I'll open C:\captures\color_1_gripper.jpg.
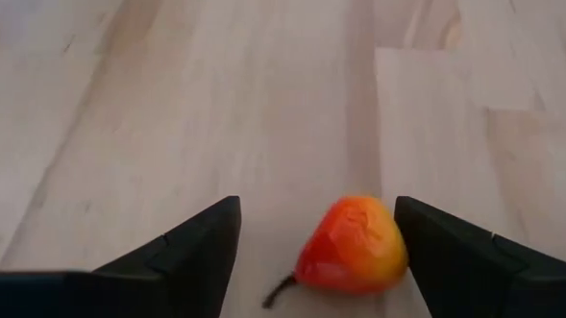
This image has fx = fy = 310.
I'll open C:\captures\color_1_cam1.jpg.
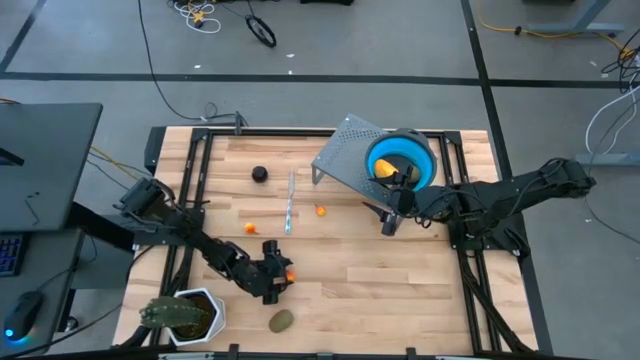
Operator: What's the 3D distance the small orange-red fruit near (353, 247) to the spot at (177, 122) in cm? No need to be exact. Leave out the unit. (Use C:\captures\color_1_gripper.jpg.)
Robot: 9
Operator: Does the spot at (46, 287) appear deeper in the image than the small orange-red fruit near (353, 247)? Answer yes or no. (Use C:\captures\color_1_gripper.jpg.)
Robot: no
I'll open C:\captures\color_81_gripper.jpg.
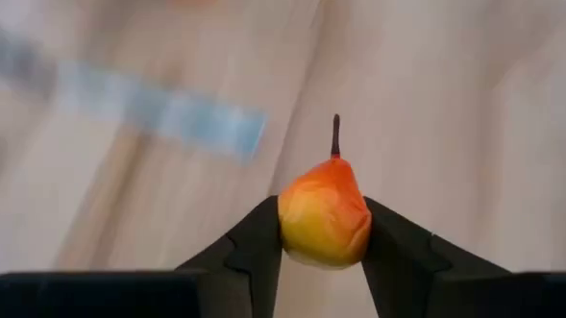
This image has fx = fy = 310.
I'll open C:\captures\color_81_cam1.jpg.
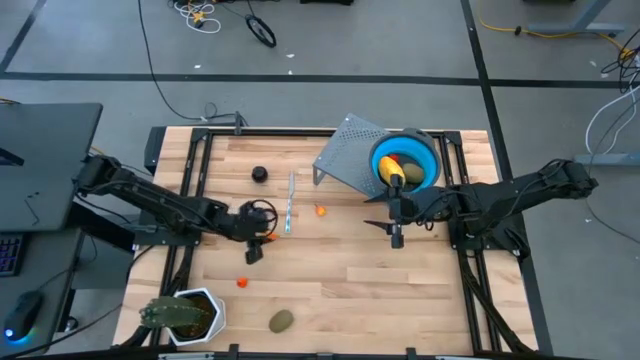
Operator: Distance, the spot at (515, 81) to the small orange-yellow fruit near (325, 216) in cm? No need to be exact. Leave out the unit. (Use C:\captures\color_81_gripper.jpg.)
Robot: 23
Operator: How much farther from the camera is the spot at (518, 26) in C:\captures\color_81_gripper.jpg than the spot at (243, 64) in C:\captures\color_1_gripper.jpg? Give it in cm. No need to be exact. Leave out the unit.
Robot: 9
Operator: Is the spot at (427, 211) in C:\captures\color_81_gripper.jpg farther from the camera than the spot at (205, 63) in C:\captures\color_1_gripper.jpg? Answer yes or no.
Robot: yes
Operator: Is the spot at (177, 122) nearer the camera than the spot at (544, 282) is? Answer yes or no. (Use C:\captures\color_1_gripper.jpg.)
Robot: no
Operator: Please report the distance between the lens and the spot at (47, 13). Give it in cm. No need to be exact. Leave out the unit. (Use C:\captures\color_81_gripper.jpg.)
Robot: 20
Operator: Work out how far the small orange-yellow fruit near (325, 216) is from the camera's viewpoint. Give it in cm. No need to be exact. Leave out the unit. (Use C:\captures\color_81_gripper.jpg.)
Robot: 8
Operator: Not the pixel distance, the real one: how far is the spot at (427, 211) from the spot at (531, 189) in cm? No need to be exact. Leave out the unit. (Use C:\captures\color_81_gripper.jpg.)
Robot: 8
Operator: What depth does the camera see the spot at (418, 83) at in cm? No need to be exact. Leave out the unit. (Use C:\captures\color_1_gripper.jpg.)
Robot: 14
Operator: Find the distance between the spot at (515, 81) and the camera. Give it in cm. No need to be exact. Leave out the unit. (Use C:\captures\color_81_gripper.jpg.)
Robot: 22
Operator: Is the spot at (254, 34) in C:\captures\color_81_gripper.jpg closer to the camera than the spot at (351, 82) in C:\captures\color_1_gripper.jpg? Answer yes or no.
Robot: no
